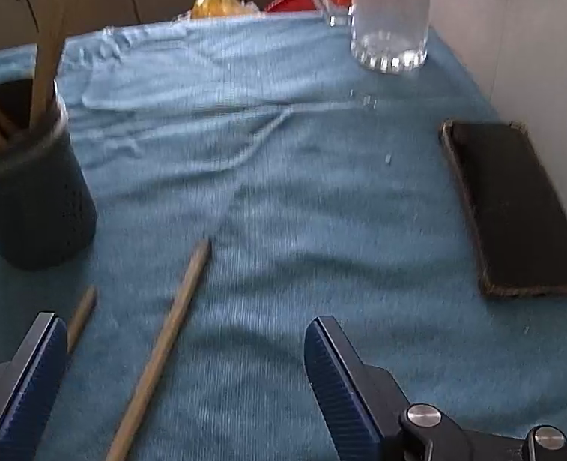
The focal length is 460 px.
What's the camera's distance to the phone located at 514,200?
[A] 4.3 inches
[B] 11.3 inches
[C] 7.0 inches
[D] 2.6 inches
[B] 11.3 inches
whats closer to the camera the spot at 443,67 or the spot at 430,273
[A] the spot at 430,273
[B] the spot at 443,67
[A] the spot at 430,273
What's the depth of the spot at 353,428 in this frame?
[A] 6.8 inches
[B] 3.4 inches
[B] 3.4 inches
